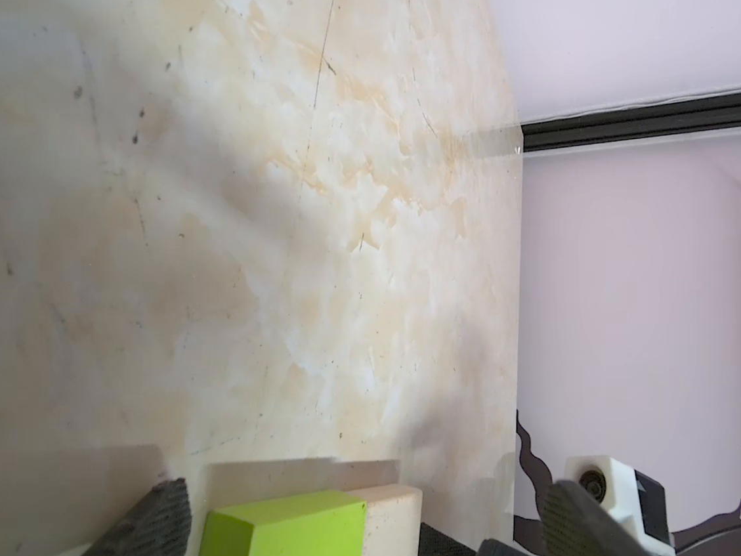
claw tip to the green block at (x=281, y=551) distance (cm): 2.5
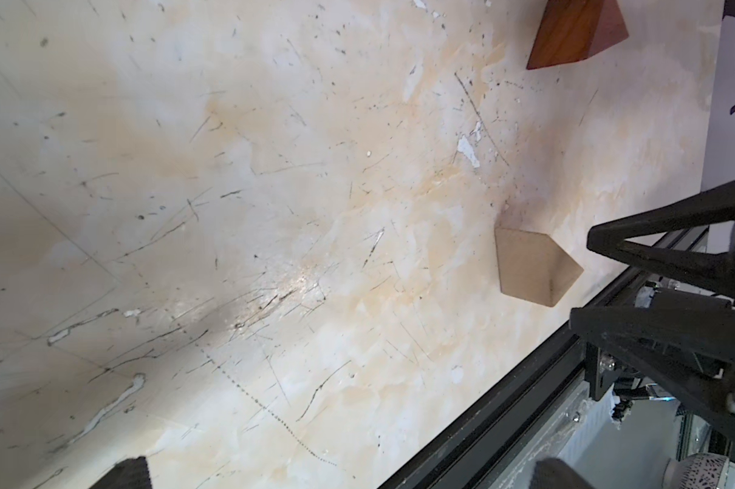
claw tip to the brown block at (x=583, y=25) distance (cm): 22.6
